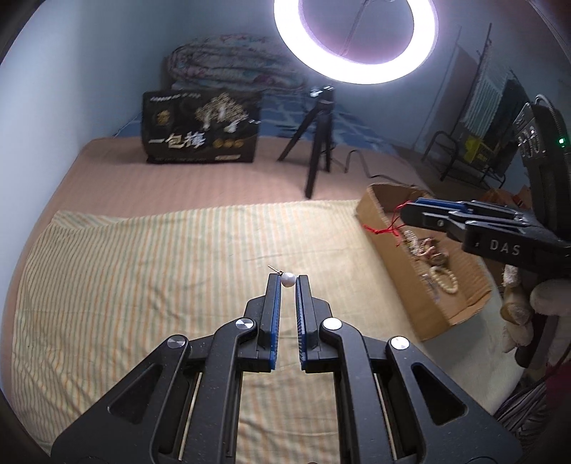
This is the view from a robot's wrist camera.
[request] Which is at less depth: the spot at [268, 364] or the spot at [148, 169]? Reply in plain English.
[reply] Of the spot at [268, 364] and the spot at [148, 169], the lower depth value goes to the spot at [268, 364].
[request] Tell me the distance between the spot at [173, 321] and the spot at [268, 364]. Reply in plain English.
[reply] Straight-line distance, the spot at [173, 321] to the spot at [268, 364]: 0.182 m.
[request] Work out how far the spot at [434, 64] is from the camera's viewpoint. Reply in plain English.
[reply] The spot at [434, 64] appears at a camera distance of 1.210 m.
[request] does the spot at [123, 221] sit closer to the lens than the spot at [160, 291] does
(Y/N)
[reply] N
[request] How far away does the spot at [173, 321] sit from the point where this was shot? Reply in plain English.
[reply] The distance between the lens and the spot at [173, 321] is 0.194 m.
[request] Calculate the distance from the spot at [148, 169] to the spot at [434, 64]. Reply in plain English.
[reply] distance from the spot at [148, 169] to the spot at [434, 64] is roughly 2.233 m
